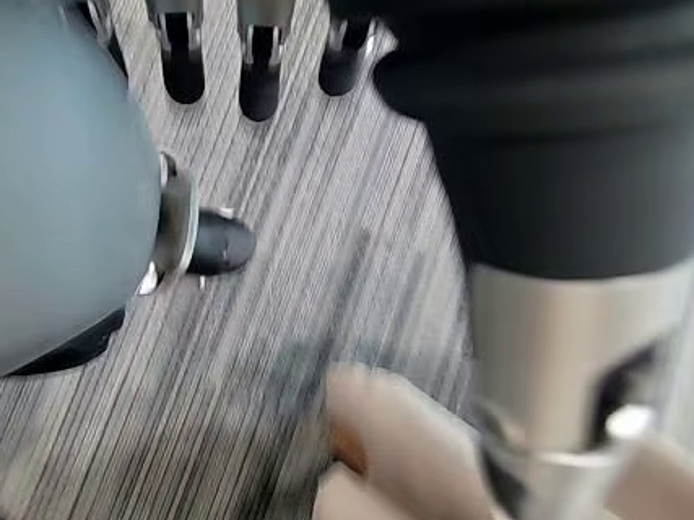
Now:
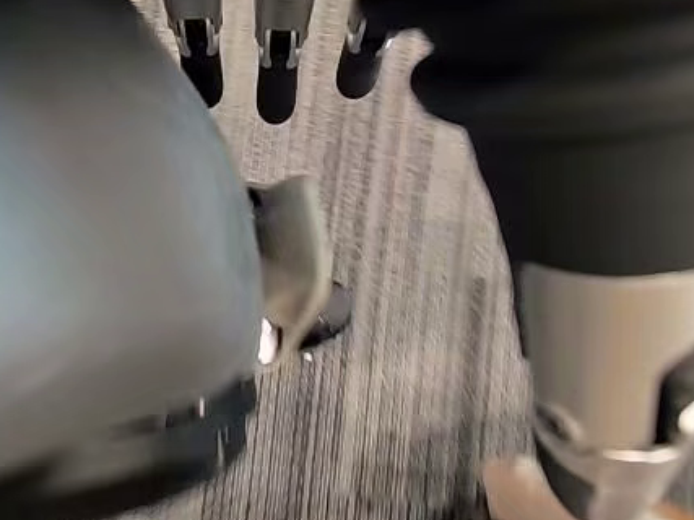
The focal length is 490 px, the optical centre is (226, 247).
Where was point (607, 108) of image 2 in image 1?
on the gripper
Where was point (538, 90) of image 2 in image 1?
on the gripper
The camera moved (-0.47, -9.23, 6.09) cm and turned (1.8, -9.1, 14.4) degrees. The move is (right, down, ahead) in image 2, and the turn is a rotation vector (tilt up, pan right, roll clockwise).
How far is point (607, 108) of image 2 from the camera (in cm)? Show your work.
Match in image 1: it moves with the camera, so can't triangulate
Estimated depth: about 6.5 cm
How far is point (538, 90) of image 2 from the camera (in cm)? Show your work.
Match in image 1: it moves with the camera, so can't triangulate
Estimated depth: about 6.4 cm
